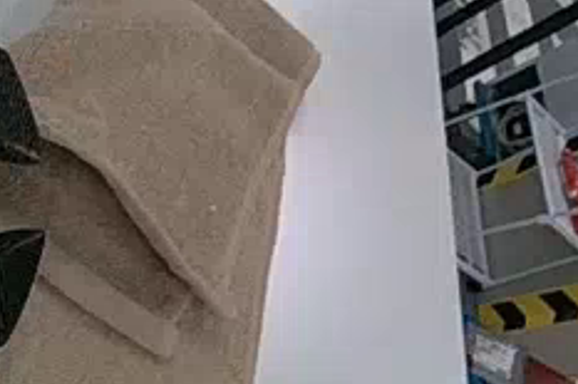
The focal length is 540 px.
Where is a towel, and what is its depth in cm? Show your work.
Position in the image: (164, 65)
Endpoints: (30, 36), (247, 209)
Apparent size = √((247 − 30)² + (209 − 36)²) = 278 px
Actual size ≈ 15.1 cm
Distance = focal length × actual size ÷ apparent size = 540 × 15.1 ÷ 278 = 29.3 cm
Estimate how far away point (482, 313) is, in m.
2.197
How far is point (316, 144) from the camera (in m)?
0.429
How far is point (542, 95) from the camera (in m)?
2.422
